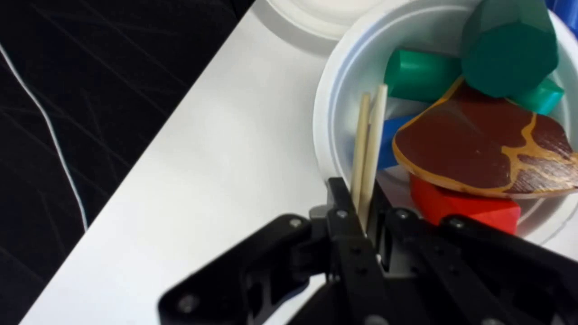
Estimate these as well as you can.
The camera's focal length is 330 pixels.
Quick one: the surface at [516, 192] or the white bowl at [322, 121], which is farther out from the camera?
The white bowl at [322, 121].

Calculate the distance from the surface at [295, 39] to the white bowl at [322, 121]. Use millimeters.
Approx. 80 mm.

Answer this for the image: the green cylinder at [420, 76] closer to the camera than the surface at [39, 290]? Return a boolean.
True

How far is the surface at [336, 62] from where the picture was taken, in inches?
Approx. 7.3 in.

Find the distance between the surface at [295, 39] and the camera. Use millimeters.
Approx. 233 mm.

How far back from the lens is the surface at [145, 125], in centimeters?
Approx. 96.5 cm.

